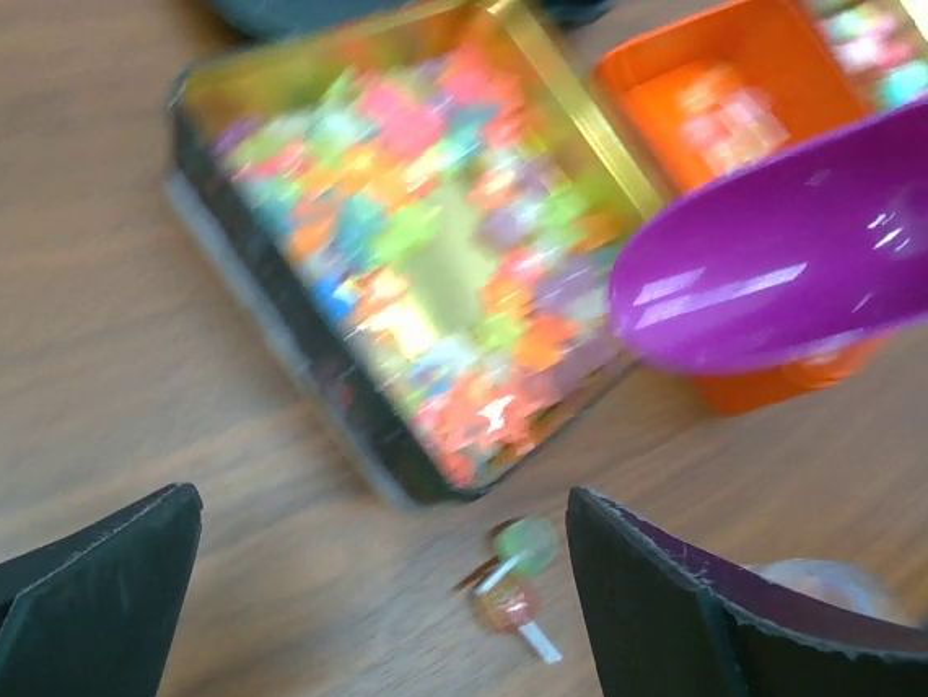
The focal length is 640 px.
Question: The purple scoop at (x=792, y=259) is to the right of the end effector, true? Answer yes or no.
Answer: Yes

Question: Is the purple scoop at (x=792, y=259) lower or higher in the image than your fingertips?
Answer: Higher

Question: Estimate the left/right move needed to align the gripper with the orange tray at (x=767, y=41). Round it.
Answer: Right 22 cm

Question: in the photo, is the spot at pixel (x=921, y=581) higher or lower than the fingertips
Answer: Lower

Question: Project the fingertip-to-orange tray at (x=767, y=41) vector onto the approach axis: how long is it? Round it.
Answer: 33 cm

